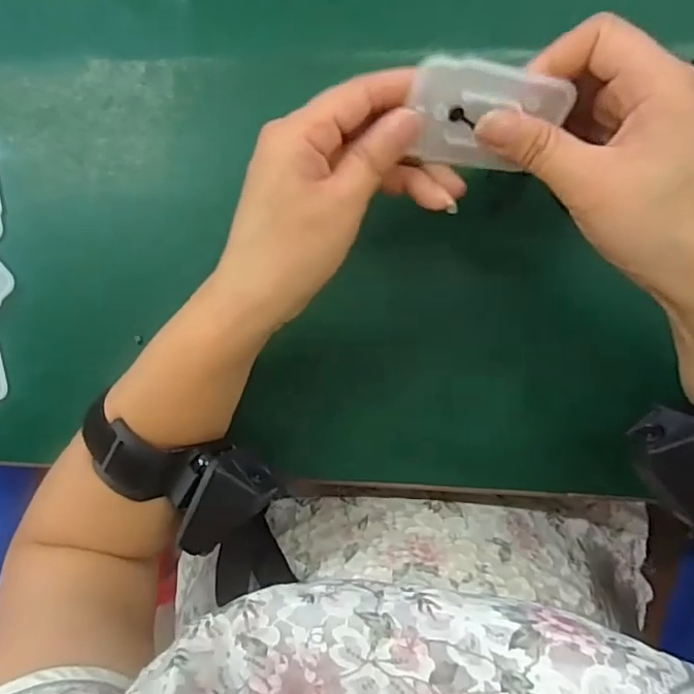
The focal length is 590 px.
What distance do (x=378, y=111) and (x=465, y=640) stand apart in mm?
227

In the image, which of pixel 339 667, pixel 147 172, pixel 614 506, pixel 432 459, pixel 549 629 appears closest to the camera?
pixel 339 667

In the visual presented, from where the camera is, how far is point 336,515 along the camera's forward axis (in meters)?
0.39

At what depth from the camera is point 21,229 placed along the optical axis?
337 mm

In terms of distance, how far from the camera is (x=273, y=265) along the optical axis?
0.776ft

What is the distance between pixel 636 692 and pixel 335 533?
7.30 inches

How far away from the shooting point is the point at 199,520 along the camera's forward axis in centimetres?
28.8

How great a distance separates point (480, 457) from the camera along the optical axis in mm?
381

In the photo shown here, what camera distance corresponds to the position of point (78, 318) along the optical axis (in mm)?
340

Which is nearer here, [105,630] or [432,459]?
[105,630]

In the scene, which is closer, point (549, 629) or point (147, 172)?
point (549, 629)

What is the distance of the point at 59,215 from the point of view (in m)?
0.34

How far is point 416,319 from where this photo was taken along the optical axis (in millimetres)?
373

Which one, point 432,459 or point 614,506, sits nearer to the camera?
point 432,459

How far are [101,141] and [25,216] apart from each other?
0.07m

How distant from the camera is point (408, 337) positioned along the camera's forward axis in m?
0.38

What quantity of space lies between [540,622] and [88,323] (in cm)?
28.4

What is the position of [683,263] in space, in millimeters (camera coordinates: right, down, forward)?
(127, -32, 249)

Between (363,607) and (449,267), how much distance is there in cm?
19.5

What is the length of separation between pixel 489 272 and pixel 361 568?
19.1 cm

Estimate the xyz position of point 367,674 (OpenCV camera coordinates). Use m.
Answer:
(0.007, 0.133, 0.242)

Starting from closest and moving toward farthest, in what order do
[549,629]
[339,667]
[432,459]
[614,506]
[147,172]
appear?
[339,667] < [549,629] < [147,172] < [432,459] < [614,506]

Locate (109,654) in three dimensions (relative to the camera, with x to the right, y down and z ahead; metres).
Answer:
(-0.115, 0.149, 0.270)
